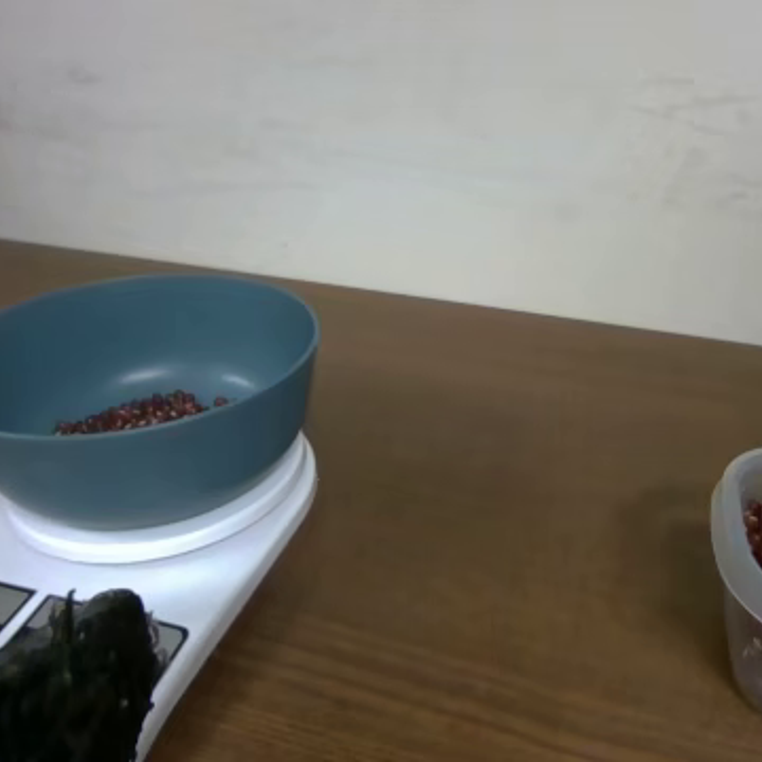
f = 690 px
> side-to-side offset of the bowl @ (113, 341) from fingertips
21.1 centimeters to the left.
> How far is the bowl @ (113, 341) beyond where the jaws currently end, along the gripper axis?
28.5 centimeters.
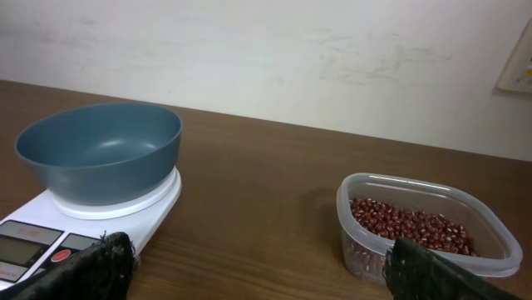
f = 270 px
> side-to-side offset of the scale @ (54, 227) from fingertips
22.1 centimeters to the left.
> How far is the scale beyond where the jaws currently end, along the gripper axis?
14.8 centimeters.
